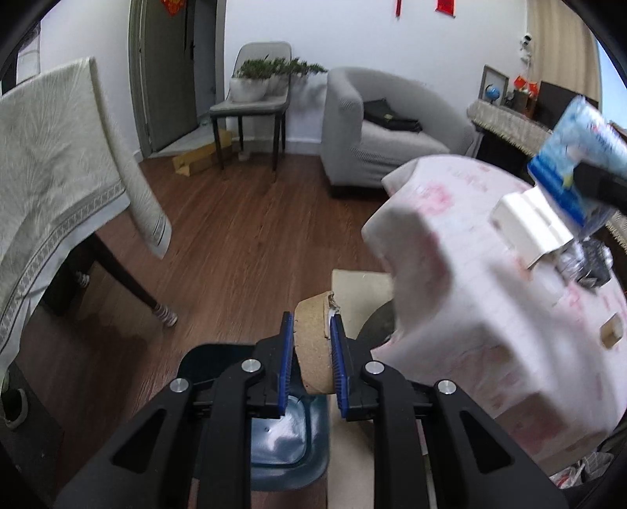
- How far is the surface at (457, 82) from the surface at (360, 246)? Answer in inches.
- My estimate is 55.7 inches.
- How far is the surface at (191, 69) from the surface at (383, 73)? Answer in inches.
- My estimate is 79.5 inches.
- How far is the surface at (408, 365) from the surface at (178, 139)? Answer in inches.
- My estimate is 104.5 inches.
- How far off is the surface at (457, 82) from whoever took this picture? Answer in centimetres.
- Roughly 107.7 centimetres.
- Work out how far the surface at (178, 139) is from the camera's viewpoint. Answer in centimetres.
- Looks like 197.4 centimetres.
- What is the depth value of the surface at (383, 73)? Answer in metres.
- Approximately 1.105 metres.
